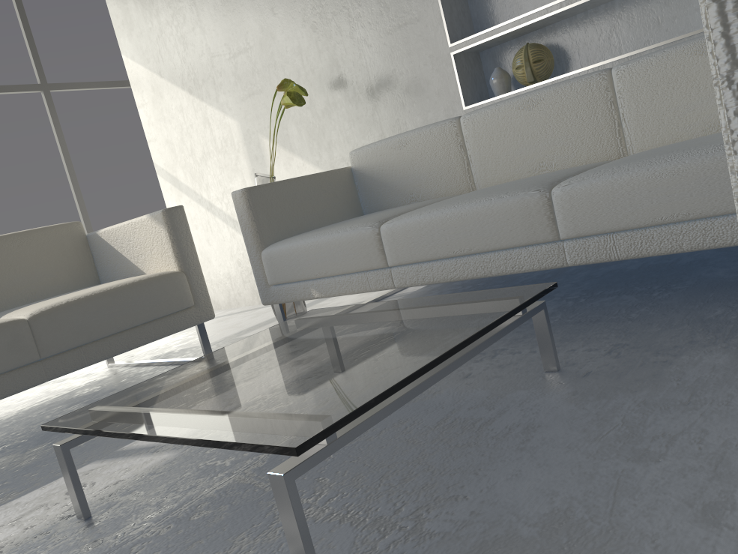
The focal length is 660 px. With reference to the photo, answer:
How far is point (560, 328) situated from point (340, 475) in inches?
32.0

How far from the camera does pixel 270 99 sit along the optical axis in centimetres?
335

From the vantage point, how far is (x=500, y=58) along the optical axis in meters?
2.77

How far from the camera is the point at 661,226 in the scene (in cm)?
154

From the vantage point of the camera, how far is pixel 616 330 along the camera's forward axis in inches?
62.3

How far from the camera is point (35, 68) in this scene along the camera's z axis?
4.65 metres

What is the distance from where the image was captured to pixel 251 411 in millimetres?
996

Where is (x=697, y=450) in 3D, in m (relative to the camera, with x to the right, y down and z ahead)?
(0.46, 0.24, 0.93)

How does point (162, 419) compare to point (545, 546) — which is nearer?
point (545, 546)

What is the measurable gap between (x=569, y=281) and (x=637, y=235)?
2.35 feet

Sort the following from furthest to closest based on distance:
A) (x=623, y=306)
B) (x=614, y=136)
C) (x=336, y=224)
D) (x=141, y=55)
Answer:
(x=141, y=55) → (x=336, y=224) → (x=614, y=136) → (x=623, y=306)

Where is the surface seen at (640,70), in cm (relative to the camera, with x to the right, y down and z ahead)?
(82, -63, 202)

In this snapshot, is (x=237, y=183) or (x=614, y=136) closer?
(x=614, y=136)

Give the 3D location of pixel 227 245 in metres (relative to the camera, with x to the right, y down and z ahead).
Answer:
(-0.82, -0.18, 3.86)

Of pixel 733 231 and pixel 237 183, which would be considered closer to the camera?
pixel 733 231

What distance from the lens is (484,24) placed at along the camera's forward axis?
277cm

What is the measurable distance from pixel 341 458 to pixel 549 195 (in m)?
0.86

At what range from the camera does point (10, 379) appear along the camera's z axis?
6.37ft

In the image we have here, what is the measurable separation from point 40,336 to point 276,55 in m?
1.85

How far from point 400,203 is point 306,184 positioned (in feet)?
1.28

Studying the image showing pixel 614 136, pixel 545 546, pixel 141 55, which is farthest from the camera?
pixel 141 55

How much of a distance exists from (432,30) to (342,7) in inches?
19.1

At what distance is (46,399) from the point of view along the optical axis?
259 centimetres
